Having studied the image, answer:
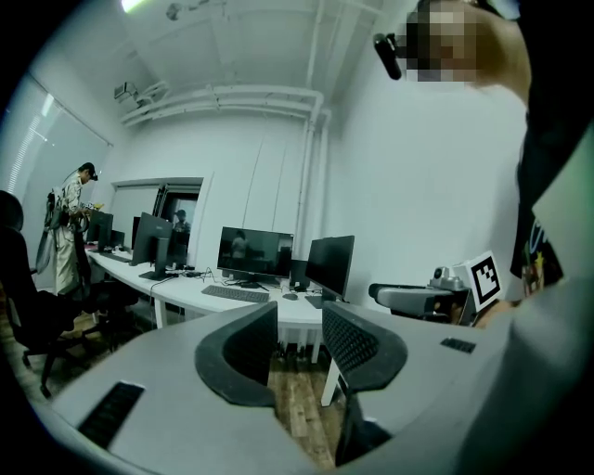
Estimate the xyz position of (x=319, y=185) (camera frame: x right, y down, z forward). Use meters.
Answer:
(0.210, -0.533, 1.410)

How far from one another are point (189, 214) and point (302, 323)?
5.991 ft

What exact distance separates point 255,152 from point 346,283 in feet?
5.433

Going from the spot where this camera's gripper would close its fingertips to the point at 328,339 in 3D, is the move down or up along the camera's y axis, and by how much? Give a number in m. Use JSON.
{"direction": "down", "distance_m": 0.033}

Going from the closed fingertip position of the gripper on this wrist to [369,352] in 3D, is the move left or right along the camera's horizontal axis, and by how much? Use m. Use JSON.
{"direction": "right", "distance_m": 0.030}

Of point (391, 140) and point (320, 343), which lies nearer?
point (391, 140)

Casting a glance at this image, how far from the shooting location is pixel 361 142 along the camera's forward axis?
3.697ft

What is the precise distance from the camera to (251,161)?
1454 mm

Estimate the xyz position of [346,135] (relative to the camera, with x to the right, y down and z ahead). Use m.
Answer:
(0.578, -1.234, 1.463)

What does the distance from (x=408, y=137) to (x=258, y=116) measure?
6.216 feet

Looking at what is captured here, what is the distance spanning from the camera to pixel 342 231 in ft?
4.357

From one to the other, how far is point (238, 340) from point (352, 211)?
4.198 ft

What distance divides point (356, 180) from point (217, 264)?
56.42 inches

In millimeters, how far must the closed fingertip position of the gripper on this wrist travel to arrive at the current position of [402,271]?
717

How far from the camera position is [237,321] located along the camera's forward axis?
7.5 cm

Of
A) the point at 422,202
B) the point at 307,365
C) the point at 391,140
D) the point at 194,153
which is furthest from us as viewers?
the point at 194,153

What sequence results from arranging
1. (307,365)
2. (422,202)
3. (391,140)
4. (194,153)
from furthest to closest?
(194,153)
(307,365)
(391,140)
(422,202)

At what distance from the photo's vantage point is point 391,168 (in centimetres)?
75.2

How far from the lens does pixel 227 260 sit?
1086mm

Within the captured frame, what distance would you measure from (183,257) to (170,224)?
34.9cm

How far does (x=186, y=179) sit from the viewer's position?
54.30 inches

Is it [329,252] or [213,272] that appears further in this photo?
[213,272]

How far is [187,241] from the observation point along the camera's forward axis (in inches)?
57.93

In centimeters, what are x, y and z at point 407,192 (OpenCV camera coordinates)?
(57.5, -23.1, 61.9)

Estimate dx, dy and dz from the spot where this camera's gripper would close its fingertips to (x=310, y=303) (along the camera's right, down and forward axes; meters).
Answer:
(0.062, 0.390, 0.745)

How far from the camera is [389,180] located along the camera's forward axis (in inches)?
30.18

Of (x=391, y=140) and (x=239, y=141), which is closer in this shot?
(x=391, y=140)
